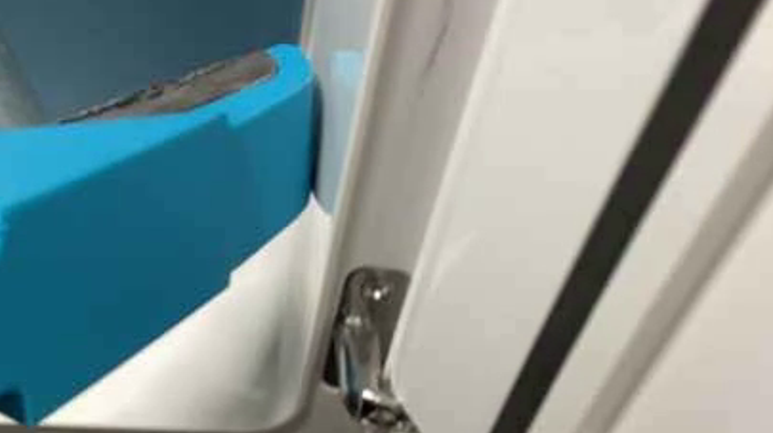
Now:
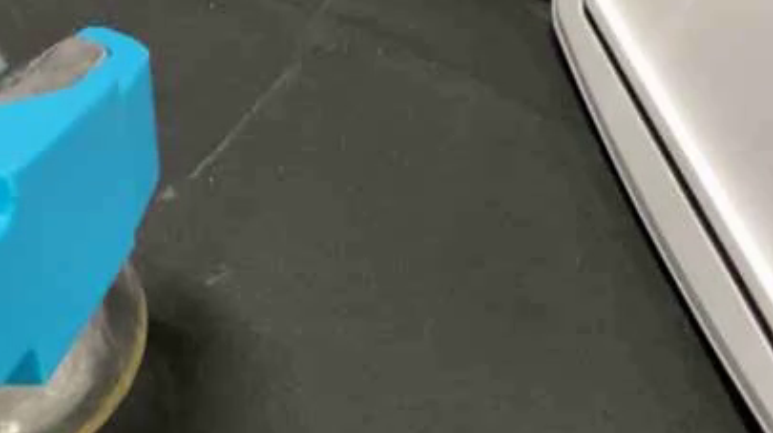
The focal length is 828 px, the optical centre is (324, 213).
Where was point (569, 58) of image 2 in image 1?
out of view
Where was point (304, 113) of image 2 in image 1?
out of view
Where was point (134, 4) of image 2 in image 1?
out of view
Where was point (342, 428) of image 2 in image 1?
out of view
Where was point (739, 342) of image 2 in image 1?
out of view
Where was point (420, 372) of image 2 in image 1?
out of view
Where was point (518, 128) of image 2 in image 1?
out of view
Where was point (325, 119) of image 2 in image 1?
out of view
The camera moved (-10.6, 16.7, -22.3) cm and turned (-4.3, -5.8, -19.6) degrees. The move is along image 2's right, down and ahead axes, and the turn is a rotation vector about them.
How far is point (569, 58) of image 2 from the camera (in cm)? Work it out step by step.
Match in image 1: out of view, so can't triangulate
Depth by eye ≈ 38.7 cm
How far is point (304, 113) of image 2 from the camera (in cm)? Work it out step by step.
Match in image 1: out of view, so can't triangulate
Depth by eye ≈ 32.1 cm
